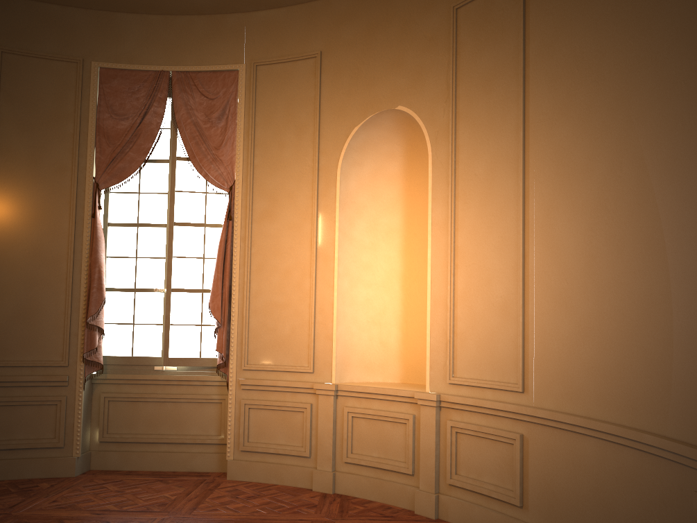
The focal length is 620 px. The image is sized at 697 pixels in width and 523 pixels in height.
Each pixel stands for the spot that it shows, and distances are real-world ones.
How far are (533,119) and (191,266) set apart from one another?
11.2ft

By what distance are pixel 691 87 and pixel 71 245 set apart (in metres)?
5.03

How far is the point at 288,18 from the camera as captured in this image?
573 centimetres

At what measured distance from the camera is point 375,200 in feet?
17.9

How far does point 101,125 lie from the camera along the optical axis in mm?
5853

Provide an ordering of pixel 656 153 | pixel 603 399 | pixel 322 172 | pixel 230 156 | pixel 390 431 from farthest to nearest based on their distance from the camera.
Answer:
pixel 230 156 > pixel 322 172 > pixel 390 431 > pixel 603 399 > pixel 656 153

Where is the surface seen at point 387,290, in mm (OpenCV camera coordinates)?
(342, 253, 5381)

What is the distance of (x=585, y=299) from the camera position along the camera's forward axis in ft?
11.0

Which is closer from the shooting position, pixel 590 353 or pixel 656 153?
pixel 656 153

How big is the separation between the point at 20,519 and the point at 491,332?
11.4ft

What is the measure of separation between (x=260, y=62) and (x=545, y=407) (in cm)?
397

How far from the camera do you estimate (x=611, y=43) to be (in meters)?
3.29

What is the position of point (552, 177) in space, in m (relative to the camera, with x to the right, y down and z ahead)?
(1.24, -0.51, 3.71)

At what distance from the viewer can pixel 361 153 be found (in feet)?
17.8

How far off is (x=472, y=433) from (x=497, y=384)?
0.42m

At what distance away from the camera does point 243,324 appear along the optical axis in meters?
5.52

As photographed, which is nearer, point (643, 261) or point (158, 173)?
point (643, 261)

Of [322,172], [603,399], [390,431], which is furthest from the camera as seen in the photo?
[322,172]

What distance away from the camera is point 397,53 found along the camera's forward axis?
5.07m

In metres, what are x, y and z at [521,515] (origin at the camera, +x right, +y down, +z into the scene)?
(1.08, 1.58, 3.73)

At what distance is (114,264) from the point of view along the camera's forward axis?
19.6 feet

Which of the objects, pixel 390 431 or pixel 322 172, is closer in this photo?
pixel 390 431

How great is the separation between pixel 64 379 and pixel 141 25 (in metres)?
3.34
